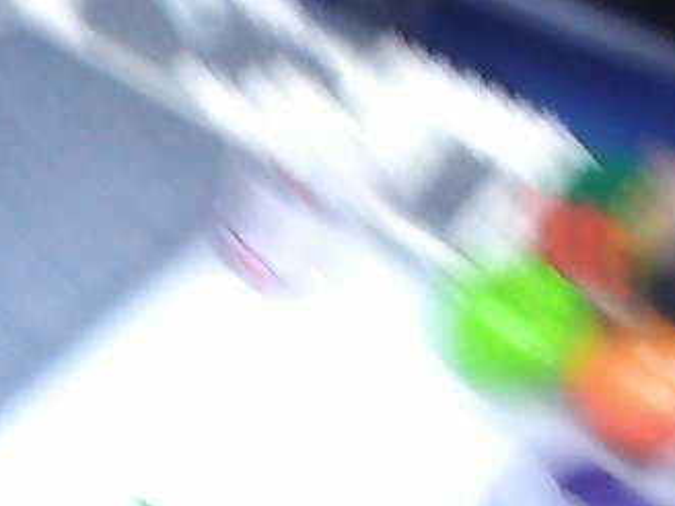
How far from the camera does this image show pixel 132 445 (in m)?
0.496

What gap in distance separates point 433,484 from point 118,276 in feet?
0.698

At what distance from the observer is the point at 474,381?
0.561m

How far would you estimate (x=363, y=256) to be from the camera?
61.3 cm

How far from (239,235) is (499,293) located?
0.159 metres

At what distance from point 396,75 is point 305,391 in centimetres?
25.8

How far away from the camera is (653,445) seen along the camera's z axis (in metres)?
0.519

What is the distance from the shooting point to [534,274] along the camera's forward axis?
555 millimetres

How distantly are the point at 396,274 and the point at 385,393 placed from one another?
0.095 metres

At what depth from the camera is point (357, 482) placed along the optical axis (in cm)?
51.3

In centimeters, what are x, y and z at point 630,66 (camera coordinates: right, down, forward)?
(19.8, -12.7, 66.8)

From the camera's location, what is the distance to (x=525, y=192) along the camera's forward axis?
0.629m

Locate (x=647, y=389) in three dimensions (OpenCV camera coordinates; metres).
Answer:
(0.161, 0.072, 0.518)

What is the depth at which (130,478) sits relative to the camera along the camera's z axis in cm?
48.3

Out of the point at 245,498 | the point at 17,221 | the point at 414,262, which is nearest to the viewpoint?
the point at 245,498

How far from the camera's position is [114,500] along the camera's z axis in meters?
0.473

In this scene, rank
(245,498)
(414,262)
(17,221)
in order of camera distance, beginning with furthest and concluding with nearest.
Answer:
(414,262), (17,221), (245,498)

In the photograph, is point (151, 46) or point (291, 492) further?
point (151, 46)

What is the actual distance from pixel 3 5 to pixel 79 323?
0.315 meters

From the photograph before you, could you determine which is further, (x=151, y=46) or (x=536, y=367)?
(x=151, y=46)

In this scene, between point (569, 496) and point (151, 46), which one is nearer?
point (569, 496)

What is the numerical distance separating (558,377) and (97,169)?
0.308 metres

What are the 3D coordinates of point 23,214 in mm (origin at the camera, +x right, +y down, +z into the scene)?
(-193, -23, 559)
